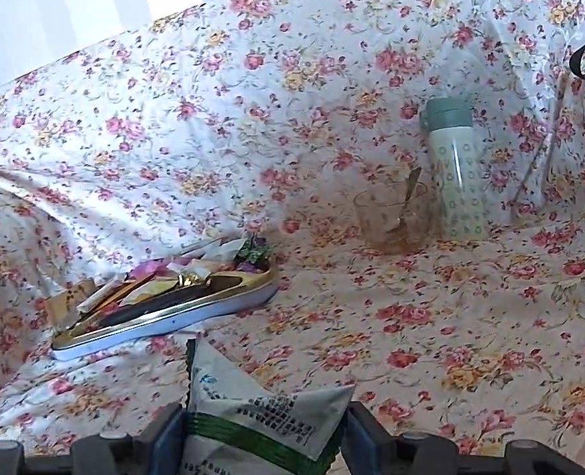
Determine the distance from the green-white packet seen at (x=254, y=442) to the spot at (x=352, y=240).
I get 0.623 metres.

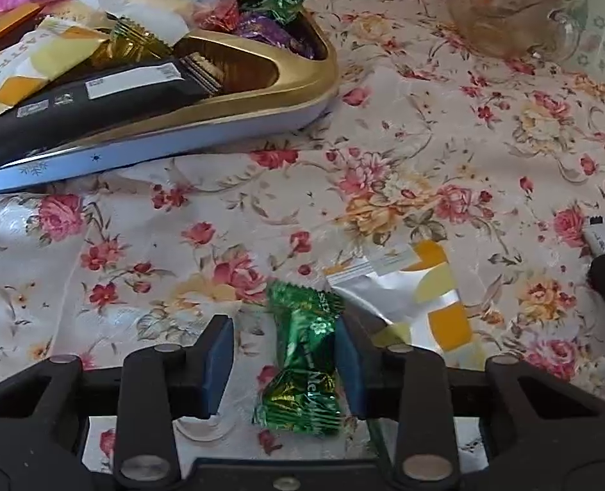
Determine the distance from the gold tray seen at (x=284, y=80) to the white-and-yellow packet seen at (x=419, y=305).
I get 0.118 metres.

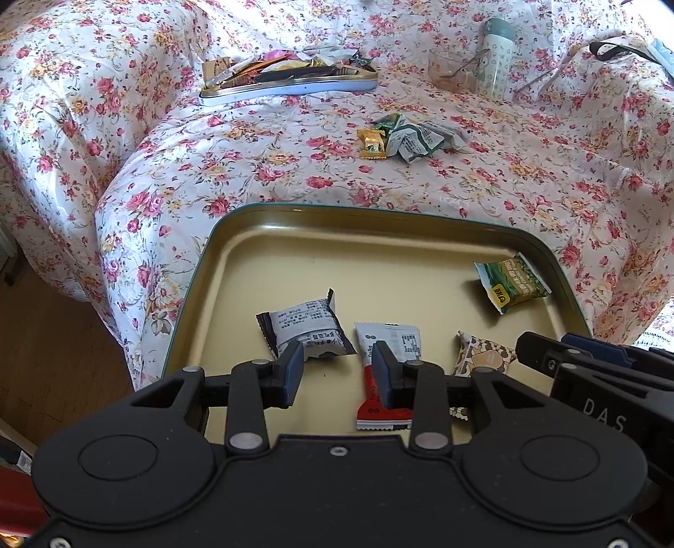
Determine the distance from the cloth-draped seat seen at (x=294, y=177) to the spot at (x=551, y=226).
I get 0.280 metres.

